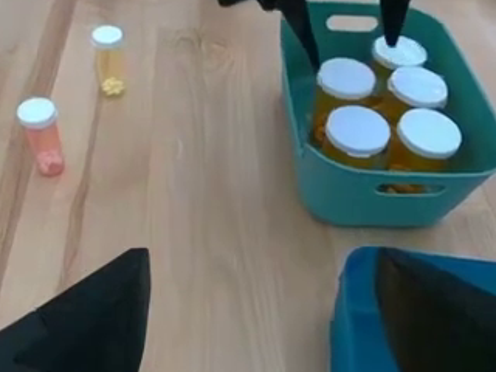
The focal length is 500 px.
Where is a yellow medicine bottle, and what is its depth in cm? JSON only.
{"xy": [106, 37], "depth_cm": 42.3}
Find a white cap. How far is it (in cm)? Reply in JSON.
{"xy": [430, 132], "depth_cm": 36.1}
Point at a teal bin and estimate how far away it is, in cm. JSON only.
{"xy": [343, 199], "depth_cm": 35.2}
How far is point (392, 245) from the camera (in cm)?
37.8
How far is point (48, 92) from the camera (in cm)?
46.3
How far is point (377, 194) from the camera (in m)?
0.339
